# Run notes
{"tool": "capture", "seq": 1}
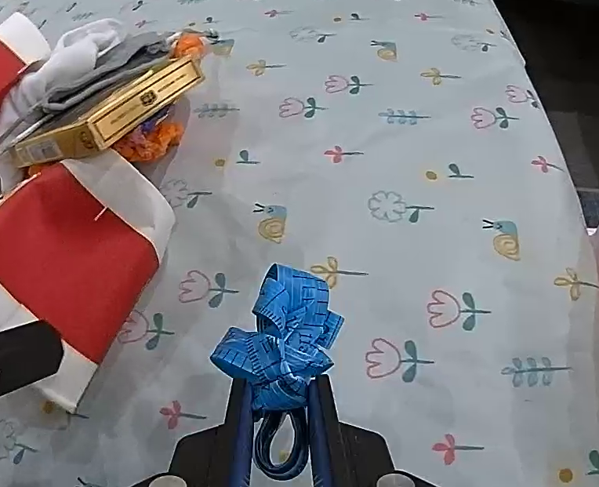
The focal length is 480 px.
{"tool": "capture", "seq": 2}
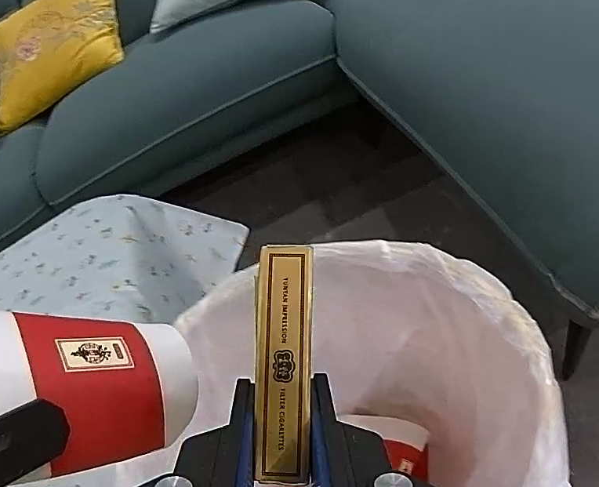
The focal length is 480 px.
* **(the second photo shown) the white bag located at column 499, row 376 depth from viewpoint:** 274 millimetres
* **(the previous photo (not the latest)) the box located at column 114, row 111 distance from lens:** 157 millimetres
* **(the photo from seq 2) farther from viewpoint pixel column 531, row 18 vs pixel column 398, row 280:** pixel column 531, row 18
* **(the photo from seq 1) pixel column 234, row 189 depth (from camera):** 216 millimetres
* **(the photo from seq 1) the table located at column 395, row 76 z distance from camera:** 249 millimetres
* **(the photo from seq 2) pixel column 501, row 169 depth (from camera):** 502 millimetres
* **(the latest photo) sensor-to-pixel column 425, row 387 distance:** 381 millimetres
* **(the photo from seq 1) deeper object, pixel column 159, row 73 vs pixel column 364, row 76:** pixel column 364, row 76
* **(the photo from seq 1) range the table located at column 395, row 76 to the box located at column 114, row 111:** 154 millimetres
